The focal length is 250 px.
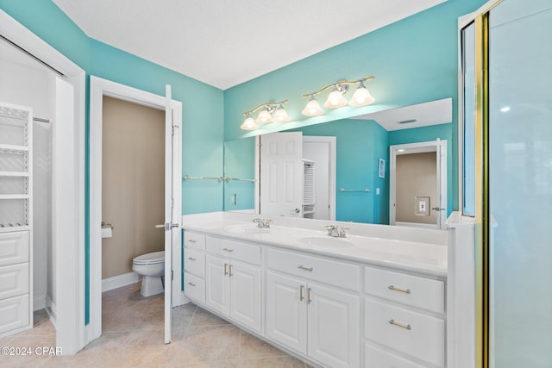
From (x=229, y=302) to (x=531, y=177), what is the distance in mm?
2041

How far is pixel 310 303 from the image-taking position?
5.16ft

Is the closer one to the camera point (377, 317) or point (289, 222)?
point (377, 317)

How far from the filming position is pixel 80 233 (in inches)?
73.1

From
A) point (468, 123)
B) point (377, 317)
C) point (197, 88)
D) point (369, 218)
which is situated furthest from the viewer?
point (197, 88)

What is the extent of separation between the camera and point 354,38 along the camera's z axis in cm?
196

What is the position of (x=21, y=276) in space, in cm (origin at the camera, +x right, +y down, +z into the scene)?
(-215, 78, 210)

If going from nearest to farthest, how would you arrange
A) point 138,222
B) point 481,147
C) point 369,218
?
point 481,147
point 369,218
point 138,222

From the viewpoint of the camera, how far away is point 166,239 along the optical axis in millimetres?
1910

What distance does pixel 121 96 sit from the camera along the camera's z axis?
7.16ft

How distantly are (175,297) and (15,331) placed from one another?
123 cm

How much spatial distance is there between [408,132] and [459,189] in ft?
1.75

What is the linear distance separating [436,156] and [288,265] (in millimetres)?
1228

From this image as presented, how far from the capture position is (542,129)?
0.95m

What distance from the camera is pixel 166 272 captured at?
1.88 meters

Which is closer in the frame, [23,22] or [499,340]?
[499,340]

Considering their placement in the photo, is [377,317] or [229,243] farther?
[229,243]

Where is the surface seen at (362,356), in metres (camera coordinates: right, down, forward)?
(0.47, 0.95, 1.36)

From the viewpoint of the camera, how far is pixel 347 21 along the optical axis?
1.80 metres

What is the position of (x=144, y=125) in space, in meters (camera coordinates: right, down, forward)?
(-1.77, -0.79, 3.34)

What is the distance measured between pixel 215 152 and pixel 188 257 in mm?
1206

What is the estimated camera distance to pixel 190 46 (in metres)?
2.16

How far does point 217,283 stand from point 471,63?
2.23m
